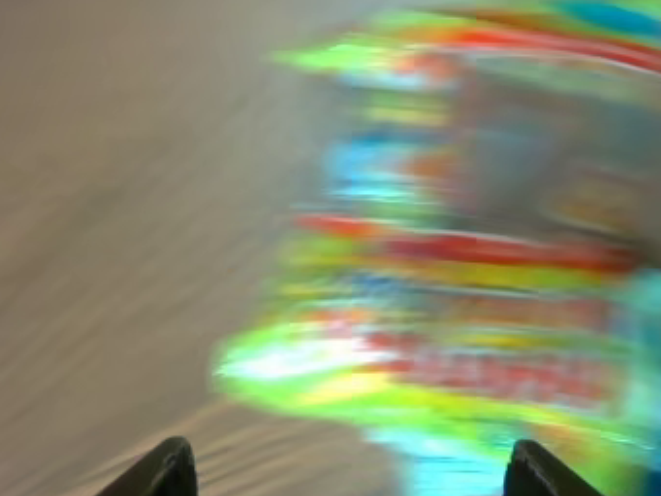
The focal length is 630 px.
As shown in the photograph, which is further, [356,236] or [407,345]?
[356,236]

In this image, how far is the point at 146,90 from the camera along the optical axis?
0.292 m

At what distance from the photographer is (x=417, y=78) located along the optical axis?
0.257 meters

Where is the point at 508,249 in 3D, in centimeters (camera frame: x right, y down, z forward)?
(7.4, 0.1, 25.8)

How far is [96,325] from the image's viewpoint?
0.328 metres

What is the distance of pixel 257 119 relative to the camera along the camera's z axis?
280 millimetres

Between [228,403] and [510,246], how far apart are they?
158mm

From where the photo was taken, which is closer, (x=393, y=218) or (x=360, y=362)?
(x=360, y=362)

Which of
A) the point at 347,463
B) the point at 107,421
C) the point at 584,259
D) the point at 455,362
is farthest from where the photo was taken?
the point at 107,421

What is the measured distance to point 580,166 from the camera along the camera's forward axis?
247mm

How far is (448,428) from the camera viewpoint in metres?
0.236

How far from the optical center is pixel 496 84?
0.250 metres

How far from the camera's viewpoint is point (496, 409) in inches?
9.10

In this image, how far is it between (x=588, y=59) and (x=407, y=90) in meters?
0.071

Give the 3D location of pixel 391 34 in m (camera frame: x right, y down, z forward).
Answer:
(0.025, -0.087, 0.255)

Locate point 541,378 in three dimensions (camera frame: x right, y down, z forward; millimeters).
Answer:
(77, 48, 229)

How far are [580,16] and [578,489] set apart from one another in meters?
0.209

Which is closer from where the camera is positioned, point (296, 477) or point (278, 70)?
point (278, 70)

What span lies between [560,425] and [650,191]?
0.318 ft

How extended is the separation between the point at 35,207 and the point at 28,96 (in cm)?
5.5

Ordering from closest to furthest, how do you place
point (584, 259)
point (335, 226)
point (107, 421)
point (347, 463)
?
point (584, 259), point (335, 226), point (347, 463), point (107, 421)

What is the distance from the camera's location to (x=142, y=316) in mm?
319

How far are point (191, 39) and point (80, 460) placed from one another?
23.3cm
